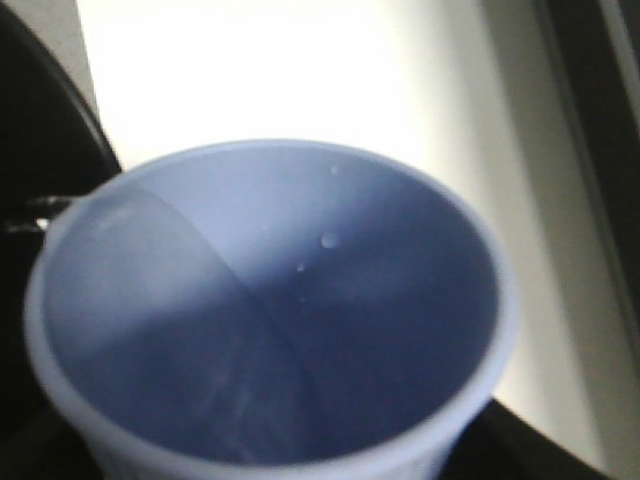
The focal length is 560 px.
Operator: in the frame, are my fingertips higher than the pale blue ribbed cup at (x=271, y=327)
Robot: no
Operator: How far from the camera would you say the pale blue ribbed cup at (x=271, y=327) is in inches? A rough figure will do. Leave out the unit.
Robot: 6
